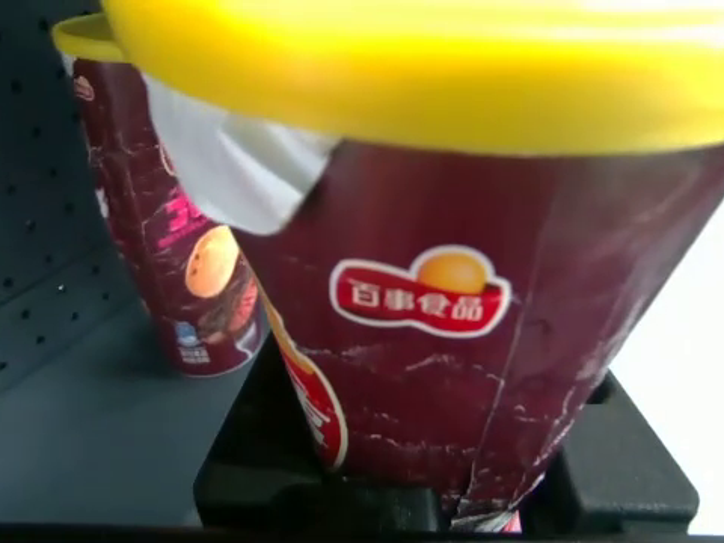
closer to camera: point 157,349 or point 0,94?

point 0,94

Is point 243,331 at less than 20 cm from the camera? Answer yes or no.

No.

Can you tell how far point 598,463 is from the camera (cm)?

7.0

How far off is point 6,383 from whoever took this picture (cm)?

29.8

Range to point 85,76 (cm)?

18.9

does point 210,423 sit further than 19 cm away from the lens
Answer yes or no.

Yes.

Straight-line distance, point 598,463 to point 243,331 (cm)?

25.6

